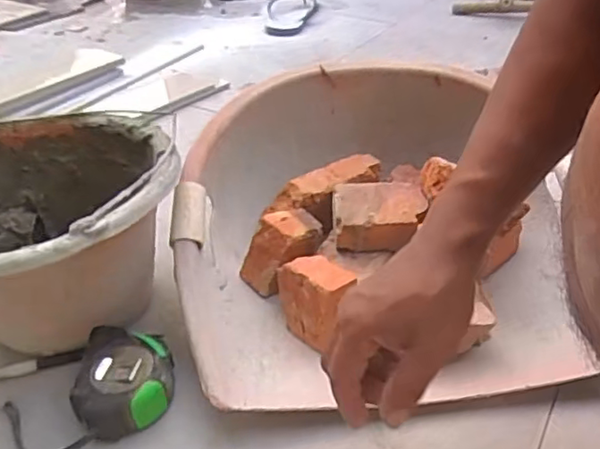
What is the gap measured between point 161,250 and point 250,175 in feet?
0.443

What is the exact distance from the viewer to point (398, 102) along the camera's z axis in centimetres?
74.2

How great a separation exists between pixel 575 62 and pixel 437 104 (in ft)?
1.342

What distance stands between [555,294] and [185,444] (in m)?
0.386

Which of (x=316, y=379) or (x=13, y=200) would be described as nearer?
(x=316, y=379)

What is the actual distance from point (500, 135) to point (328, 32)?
3.529 feet

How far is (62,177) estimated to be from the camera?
681 millimetres

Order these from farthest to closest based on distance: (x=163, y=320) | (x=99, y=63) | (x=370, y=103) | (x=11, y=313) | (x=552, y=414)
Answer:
(x=99, y=63), (x=370, y=103), (x=163, y=320), (x=11, y=313), (x=552, y=414)

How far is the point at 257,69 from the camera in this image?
1209mm

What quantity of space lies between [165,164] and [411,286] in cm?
30.2

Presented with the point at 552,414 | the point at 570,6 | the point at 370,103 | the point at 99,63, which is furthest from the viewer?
the point at 99,63

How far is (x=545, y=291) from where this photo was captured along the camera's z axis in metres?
0.601

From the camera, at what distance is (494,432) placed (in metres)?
0.497

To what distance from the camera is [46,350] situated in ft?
1.973

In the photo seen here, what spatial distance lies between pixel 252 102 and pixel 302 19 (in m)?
0.815

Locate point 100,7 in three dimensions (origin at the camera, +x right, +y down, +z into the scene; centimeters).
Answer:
(-48.1, -53.4, 152.6)

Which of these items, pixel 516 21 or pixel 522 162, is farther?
pixel 516 21

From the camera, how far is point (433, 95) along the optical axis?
0.736 meters

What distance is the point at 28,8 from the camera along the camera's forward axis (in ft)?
4.837

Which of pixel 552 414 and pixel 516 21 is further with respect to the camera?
pixel 516 21

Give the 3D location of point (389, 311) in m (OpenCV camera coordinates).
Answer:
(0.055, 0.053, 0.360)

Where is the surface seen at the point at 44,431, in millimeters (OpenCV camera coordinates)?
(-210, 173, 530)

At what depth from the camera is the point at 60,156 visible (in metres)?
0.672
